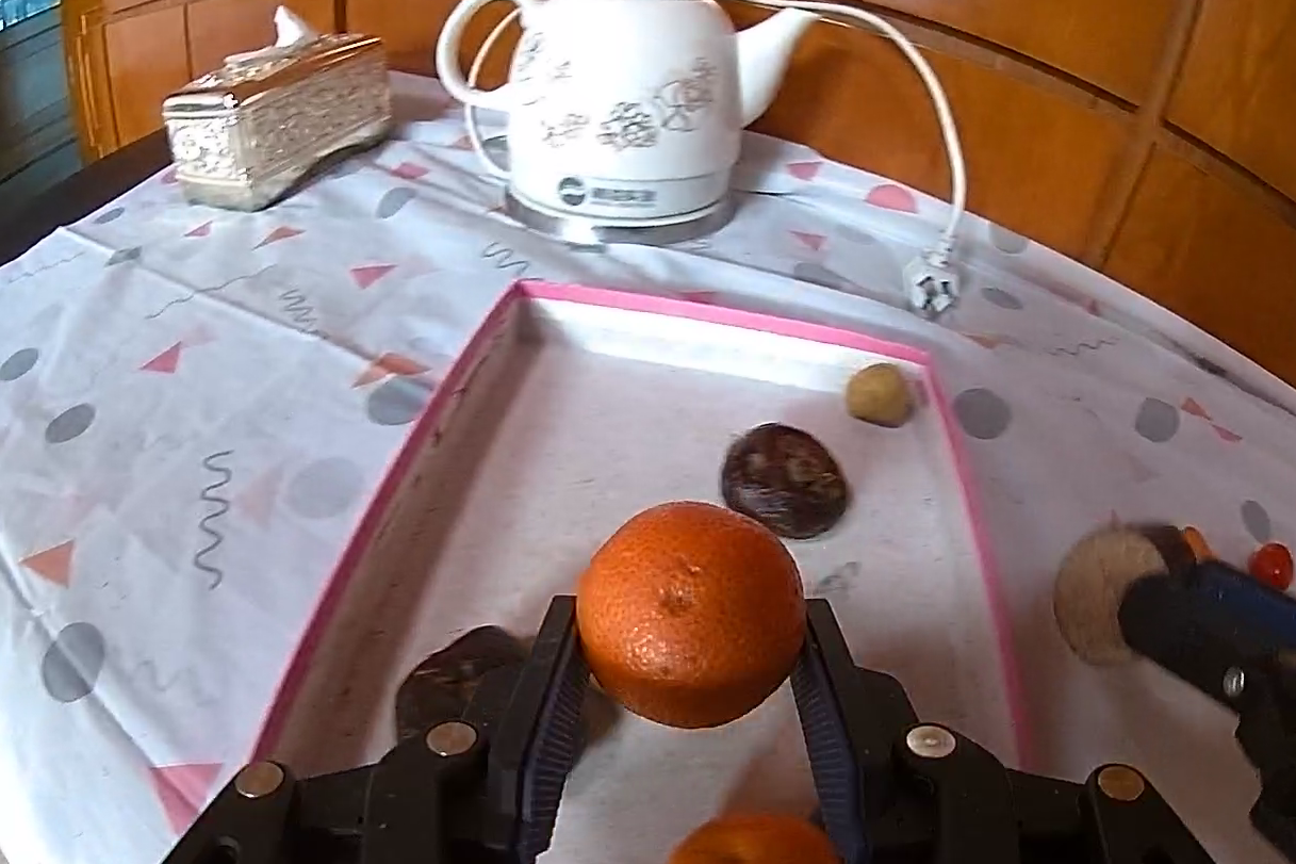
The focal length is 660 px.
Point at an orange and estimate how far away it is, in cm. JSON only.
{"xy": [689, 609], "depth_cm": 9.5}
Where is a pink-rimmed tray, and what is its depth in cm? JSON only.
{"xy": [588, 407], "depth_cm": 25.9}
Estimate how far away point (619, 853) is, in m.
0.14
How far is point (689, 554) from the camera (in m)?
0.10
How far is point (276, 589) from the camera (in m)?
0.18
